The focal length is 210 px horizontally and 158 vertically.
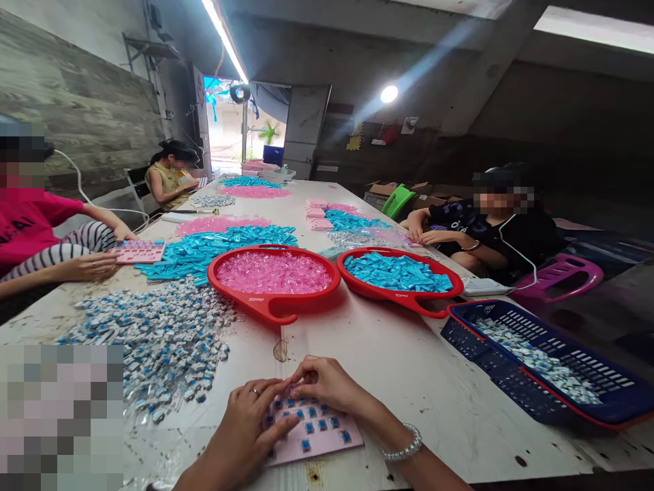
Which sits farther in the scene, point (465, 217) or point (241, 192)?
point (241, 192)

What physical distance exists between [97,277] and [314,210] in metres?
0.989

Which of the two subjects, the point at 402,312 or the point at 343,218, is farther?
the point at 343,218

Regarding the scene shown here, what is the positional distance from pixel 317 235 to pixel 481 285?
607mm

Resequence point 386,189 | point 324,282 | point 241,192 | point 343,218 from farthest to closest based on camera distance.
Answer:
1. point 386,189
2. point 241,192
3. point 343,218
4. point 324,282

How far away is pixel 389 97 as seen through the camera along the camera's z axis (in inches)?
126.11

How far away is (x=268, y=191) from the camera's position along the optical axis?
155.3cm

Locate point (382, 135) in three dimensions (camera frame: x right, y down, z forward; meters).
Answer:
(0.850, -2.336, 3.628)

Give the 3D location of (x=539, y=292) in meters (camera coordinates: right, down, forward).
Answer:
(1.628, 0.486, 2.031)

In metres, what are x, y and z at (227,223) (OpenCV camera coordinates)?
(-0.446, -0.131, 0.883)

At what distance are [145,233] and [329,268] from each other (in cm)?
75.9

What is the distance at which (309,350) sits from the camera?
440 mm

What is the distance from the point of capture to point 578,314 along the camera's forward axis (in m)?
2.295

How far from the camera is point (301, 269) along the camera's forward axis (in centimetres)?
60.2

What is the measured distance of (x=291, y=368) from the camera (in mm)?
394

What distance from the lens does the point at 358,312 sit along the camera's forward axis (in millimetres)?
583

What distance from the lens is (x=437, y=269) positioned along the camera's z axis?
72.2 centimetres

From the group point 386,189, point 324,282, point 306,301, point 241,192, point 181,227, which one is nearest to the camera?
point 306,301

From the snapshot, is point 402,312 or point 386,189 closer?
point 402,312

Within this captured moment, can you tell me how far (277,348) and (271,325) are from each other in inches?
2.49

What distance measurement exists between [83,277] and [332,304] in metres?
0.647

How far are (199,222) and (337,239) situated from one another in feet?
2.042

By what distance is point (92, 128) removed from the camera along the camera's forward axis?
3.435ft
